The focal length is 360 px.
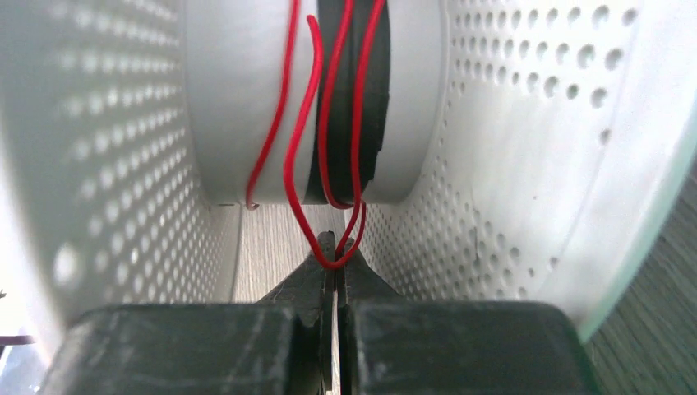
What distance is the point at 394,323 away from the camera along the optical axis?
3.4 cm

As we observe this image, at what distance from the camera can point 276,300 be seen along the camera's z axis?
0.081m

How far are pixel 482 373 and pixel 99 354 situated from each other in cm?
3.4

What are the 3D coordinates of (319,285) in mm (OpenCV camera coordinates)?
(-6, 21, 92)

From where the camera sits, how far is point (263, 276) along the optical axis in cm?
24.1

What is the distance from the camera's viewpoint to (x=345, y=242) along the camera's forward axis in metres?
0.134

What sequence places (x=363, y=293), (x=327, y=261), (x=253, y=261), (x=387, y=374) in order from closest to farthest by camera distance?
(x=387, y=374) → (x=363, y=293) → (x=327, y=261) → (x=253, y=261)

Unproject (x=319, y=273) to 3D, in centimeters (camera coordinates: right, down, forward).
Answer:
(-0.7, 2.0, 10.1)

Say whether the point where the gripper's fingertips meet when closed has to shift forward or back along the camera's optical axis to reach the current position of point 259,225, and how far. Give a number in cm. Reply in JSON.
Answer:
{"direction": "forward", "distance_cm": 12.0}

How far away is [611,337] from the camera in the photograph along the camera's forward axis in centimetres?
11.3

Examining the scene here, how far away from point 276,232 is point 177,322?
222mm

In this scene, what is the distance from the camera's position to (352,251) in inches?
4.81

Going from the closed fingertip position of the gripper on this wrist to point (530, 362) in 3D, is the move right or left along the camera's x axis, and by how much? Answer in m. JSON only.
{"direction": "right", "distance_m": 0.020}

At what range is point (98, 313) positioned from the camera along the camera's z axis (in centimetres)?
3.5

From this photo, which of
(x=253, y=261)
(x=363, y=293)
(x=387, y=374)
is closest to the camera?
(x=387, y=374)

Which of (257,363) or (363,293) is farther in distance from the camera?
(363,293)

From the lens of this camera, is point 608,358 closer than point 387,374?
No

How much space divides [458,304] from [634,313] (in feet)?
0.376

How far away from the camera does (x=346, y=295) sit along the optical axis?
0.280 feet

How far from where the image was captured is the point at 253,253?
260mm

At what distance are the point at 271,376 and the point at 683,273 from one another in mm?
135

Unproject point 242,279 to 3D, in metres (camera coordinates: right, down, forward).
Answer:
(-0.073, 0.055, 0.255)

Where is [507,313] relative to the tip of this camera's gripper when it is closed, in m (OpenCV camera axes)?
(0.019, -0.007, -0.115)

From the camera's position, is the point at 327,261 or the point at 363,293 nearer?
the point at 363,293

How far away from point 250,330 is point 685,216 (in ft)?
0.474

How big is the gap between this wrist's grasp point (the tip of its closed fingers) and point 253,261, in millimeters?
126

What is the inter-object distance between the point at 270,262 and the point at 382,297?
6.75 inches
